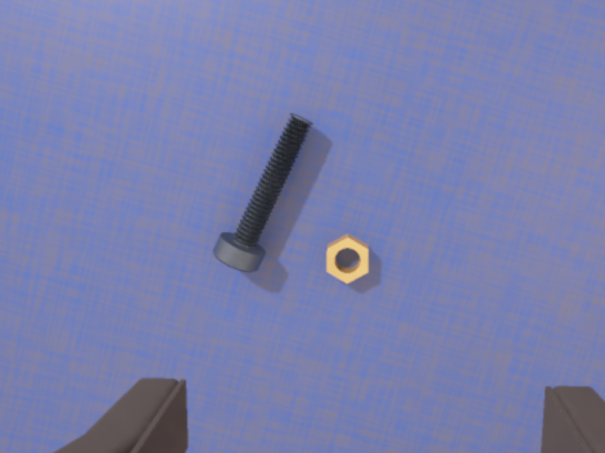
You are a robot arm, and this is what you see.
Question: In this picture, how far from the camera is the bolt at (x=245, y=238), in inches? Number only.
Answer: 11.1

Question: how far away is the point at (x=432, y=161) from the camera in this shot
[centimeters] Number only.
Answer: 28.3

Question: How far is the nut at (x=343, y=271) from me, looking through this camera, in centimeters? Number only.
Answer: 28.9

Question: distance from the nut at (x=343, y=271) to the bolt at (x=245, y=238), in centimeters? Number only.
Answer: 4.9

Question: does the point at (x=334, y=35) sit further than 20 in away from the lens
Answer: No

